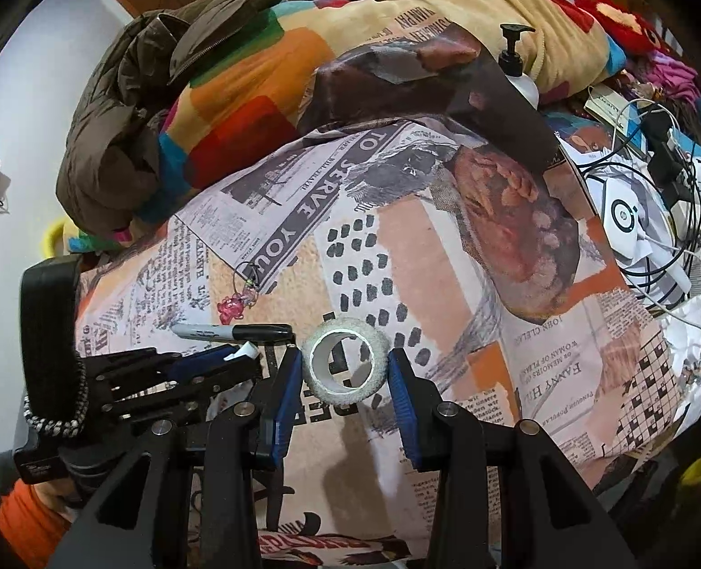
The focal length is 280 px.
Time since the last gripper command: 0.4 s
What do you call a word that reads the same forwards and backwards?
It is called a palindrome.
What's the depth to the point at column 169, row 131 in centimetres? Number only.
27.7
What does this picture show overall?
A black gripper with blue-lined jaws holds a roll of tape over a newsprint-patterned cloth, with a marker, a small pink charm, a colourful blanket, a dark jacket and tangled cables around it.
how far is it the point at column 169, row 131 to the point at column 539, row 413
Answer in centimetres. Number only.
52.1
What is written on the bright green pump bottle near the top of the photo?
The pump bottle isn't bright green; it is white with a black pump top, and no writing can be made out on it.
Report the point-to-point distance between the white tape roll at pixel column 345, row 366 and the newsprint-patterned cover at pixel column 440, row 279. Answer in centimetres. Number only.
8.5
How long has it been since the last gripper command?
It has been 0.4 s since the last gripper command.
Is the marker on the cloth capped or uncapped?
The marker is capped.
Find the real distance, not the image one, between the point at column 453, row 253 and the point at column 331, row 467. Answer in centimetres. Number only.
16.6
